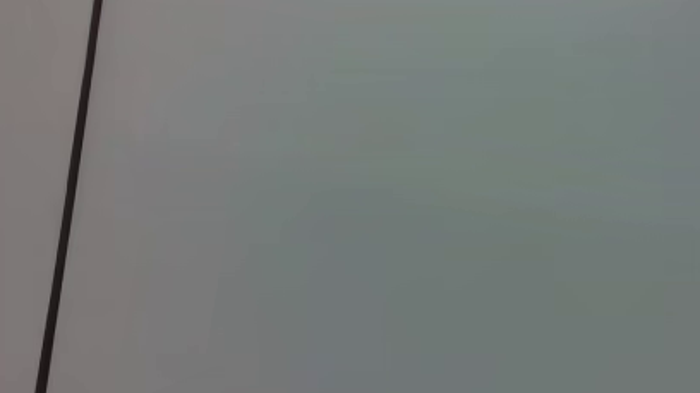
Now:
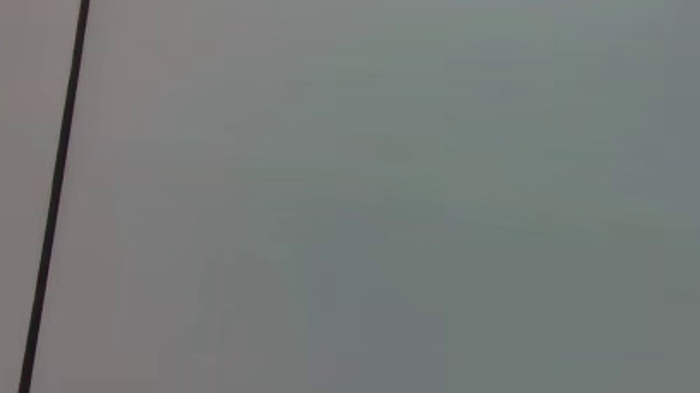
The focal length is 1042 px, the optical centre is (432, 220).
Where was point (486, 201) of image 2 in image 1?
[498, 195]
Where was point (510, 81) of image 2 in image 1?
[520, 76]
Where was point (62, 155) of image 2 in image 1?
[77, 152]
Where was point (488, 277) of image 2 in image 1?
[500, 270]
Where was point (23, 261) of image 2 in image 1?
[39, 257]
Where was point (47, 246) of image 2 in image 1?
[62, 242]
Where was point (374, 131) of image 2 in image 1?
[386, 126]
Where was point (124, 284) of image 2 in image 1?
[139, 279]
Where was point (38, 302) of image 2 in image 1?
[54, 298]
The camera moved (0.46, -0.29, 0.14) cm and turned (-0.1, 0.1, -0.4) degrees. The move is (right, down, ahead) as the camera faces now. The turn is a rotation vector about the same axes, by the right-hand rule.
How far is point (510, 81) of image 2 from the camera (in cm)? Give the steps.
Match in image 1: (520, 76)
Lens distortion: small
With the camera's turn undone = (520, 76) rotated by (0.1, -0.1, 0.4) degrees = (519, 75)
Parallax in x = 519 − 510 = 9 px, too small to triangulate
Estimated depth ≈ 46.9 cm
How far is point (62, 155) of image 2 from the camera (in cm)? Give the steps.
Match in image 1: (77, 152)
Lens distortion: small
With the camera's turn undone = (77, 152) rotated by (0.1, -0.1, 0.4) degrees = (75, 148)
Parallax in x = 75 − 62 = 13 px
Pixels from centre = 75 − 432 = -357 px
Depth = (focal length × move right − pixels from centre × move ahead) ÷ parallax = (1042 × 0.46 − (-357) × 0.14) ÷ 13 = (479.32 − (-49.98)) ÷ 13 = 529.3 ÷ 13 = 40.7 cm
